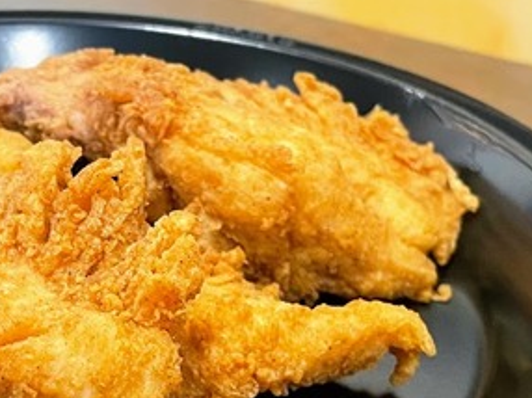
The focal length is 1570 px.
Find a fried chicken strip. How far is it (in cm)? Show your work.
Position in the image: (257, 168)
Edge pixels: (8, 71), (454, 242)
Apparent size = sqrt((454 - 8)^2 + (242 - 71)^2) = 478 px
Physical size ≈ 10.9 cm
Depth = focal length * physical size / apparent size = 1570 * 10.9 / 478 = 35.8 cm
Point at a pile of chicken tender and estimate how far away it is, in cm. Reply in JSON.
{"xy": [58, 272], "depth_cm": 30.4}
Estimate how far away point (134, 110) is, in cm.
35.2
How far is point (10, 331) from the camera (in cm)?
28.8
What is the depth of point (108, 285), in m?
0.300
